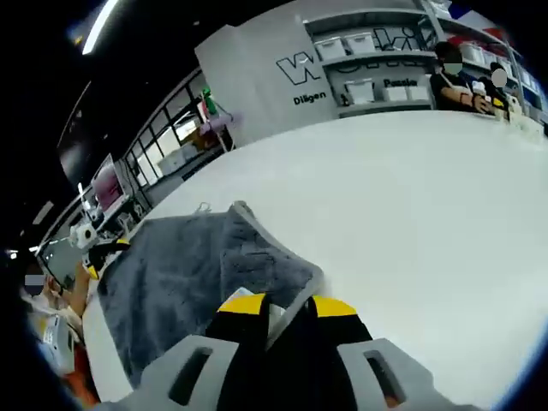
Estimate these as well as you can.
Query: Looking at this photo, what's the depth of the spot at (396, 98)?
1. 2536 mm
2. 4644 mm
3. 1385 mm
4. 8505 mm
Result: 3
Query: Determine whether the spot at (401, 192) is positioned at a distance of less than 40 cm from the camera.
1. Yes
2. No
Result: 1
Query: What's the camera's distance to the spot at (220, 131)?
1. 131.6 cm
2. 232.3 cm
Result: 2
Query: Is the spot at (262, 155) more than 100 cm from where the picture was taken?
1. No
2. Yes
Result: 1
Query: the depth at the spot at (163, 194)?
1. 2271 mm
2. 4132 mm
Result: 1
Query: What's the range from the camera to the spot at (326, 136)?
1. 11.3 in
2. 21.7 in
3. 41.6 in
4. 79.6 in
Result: 2
